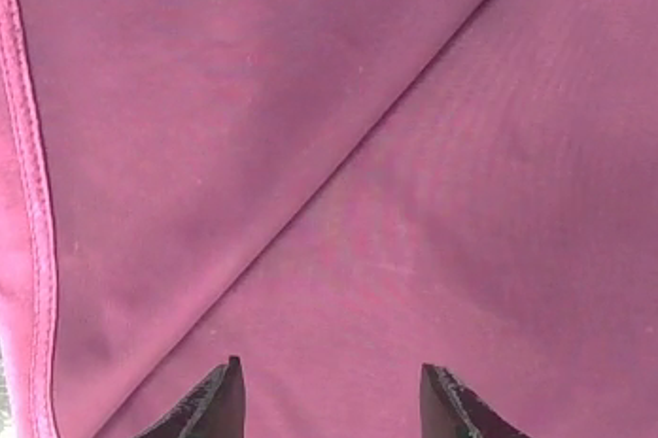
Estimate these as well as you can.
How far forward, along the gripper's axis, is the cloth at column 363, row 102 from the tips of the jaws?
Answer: Approximately 3.4 inches.
